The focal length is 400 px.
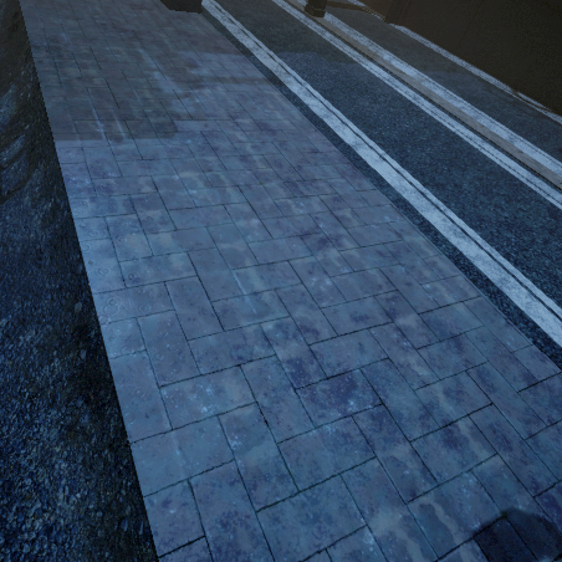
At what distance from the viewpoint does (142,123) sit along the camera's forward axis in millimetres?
6656

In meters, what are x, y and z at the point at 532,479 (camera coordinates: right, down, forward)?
(2.35, 1.88, 4.07)

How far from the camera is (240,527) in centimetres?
300

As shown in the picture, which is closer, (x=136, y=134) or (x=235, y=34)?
(x=136, y=134)

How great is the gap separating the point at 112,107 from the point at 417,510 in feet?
23.9

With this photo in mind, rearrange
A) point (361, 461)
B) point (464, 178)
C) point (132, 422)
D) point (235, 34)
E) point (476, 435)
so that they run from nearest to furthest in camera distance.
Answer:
point (132, 422), point (361, 461), point (476, 435), point (464, 178), point (235, 34)

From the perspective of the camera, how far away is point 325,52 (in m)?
12.2

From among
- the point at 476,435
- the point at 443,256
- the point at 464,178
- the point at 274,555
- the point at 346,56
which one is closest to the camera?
the point at 274,555

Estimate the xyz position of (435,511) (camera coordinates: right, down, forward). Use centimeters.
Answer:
(129, 197, 356)

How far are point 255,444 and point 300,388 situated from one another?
0.75 m

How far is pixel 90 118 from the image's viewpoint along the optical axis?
6.33 metres

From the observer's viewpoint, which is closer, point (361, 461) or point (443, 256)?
point (361, 461)

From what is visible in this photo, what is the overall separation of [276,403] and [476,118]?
10694 mm

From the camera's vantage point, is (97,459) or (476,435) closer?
(97,459)

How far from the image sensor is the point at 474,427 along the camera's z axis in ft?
14.1

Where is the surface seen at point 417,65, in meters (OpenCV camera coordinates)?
(4.37, -7.10, 13.67)

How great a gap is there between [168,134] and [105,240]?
2.87 metres

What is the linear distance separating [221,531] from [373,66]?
13.0 m

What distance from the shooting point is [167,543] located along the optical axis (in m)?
2.79

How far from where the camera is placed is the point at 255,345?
419 cm

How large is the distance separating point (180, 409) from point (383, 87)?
35.0 ft

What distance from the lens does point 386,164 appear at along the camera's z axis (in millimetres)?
7957

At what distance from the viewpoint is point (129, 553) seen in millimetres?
2943
